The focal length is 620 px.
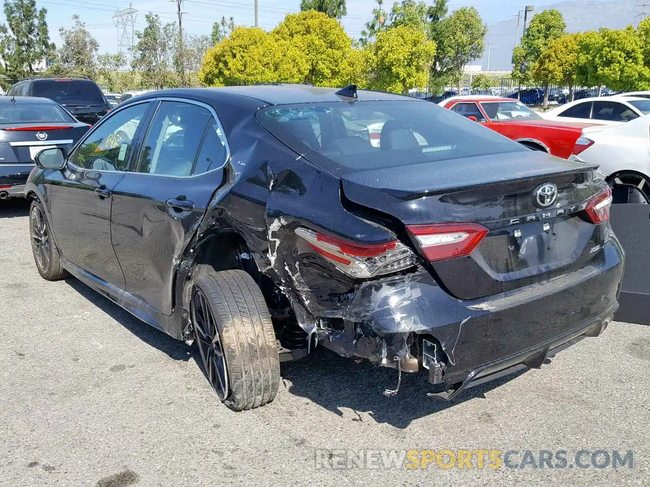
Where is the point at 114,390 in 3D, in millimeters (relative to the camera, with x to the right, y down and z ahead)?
(-1206, 843, 3527)

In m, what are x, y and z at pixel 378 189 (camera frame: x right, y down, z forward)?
(0.23, -0.23, 2.62)

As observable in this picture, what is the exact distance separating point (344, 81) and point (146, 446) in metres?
31.9

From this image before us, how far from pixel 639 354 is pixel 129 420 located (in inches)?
123

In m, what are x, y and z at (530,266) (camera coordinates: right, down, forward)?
(0.93, 0.10, 2.79)

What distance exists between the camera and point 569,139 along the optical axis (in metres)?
8.45

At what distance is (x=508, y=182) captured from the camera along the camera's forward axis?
2672 mm

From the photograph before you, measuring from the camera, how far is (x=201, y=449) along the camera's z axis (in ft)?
9.58

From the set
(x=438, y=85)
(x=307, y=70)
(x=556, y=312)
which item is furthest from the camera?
(x=438, y=85)

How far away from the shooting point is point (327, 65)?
107ft

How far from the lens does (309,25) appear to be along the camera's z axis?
3278 centimetres

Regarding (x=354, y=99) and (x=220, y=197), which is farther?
(x=354, y=99)

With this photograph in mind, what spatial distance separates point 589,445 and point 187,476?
1.87m

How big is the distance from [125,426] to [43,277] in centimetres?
305

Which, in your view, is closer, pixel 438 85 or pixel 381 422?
pixel 381 422

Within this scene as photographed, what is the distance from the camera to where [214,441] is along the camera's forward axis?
2.98 m

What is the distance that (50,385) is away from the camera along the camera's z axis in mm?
3594

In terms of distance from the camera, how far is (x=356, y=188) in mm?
2648

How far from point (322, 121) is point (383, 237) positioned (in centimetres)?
106

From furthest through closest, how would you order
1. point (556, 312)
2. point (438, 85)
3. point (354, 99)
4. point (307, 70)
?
point (438, 85), point (307, 70), point (354, 99), point (556, 312)

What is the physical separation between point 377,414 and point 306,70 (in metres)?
29.4

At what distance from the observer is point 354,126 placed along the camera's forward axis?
3395mm

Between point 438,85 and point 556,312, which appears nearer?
point 556,312
